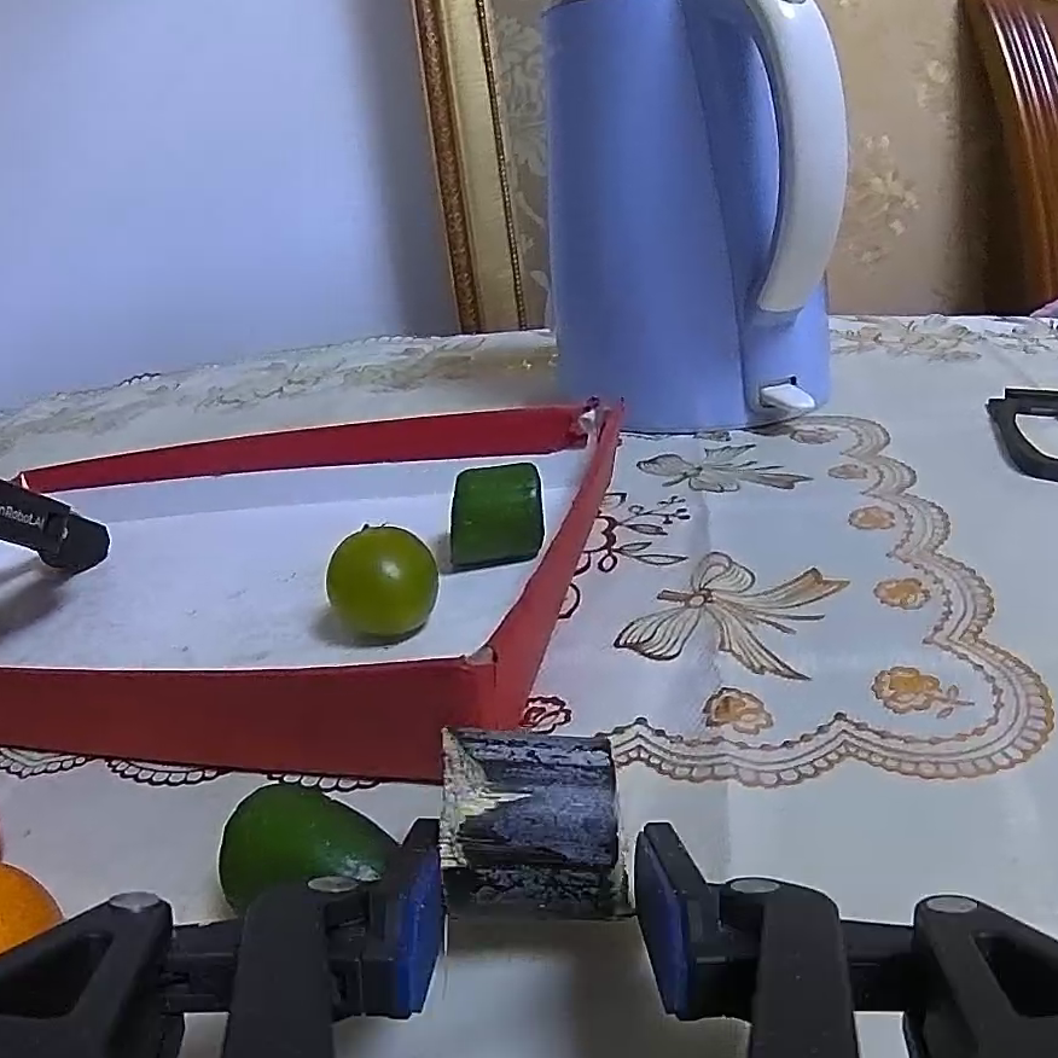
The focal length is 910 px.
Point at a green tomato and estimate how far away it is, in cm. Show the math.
Location: (381, 581)
Endpoints: (381, 527), (381, 639)
Span in pixels = 639 − 527 = 112 px
Real span ≈ 3.4 cm
Distance from the camera = focal length × real span ÷ span in pixels = 910 × 3.4 ÷ 112 = 27.6 cm
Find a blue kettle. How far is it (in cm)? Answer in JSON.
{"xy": [696, 106], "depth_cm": 36.1}
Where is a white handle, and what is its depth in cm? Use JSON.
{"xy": [803, 69], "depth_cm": 30.3}
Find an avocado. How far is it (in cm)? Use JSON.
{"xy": [286, 832], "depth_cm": 15.4}
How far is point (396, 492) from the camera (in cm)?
38.5
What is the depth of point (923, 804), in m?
0.189
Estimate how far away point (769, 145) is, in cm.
36.8
